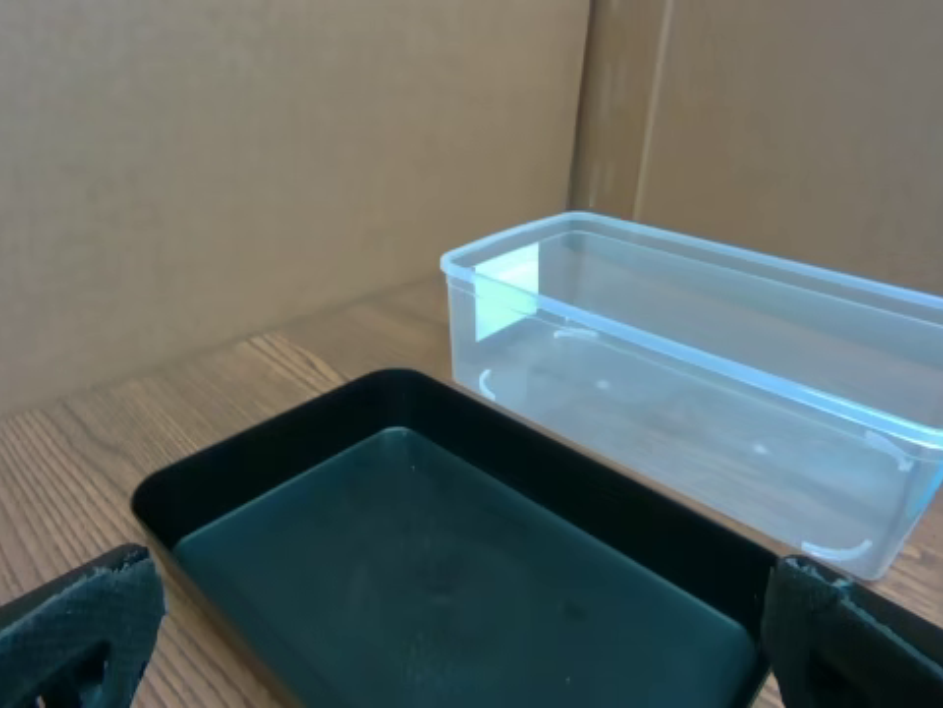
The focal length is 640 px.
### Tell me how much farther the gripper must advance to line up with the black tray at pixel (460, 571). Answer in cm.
17.4 cm.

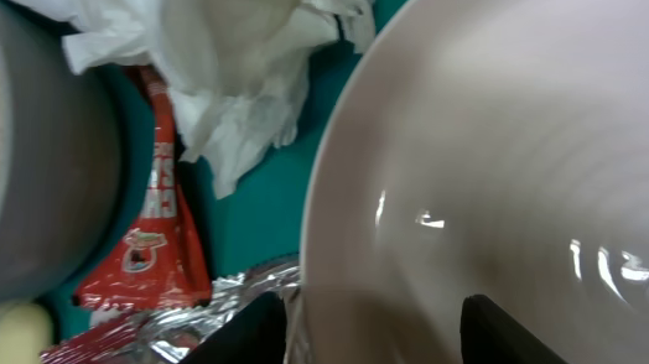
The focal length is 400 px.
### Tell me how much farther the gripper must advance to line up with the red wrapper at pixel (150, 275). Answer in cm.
2.3 cm.

